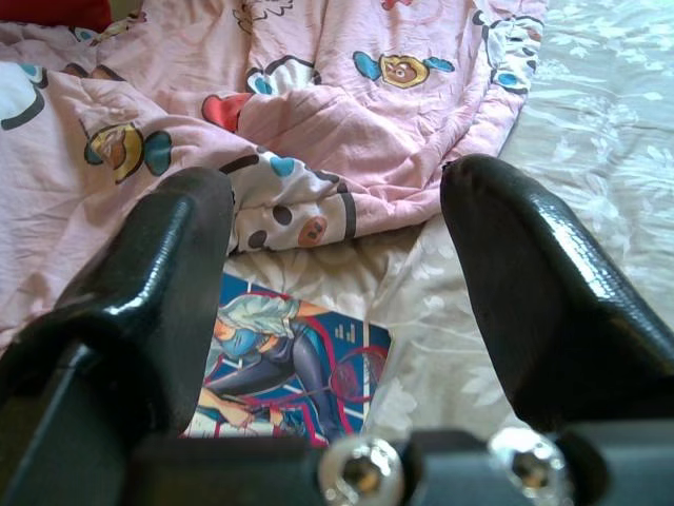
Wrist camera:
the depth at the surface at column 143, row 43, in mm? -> Somewhere near 641 millimetres.
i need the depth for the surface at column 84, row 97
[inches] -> Approximately 19.2 inches.
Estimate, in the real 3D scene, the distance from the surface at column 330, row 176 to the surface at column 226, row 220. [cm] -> It's about 35.2 centimetres.
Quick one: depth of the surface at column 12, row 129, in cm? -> It's roughly 43.9 centimetres from the lens.
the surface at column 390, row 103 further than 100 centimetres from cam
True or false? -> False.
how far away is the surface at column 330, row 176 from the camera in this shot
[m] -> I'd say 0.440 metres.
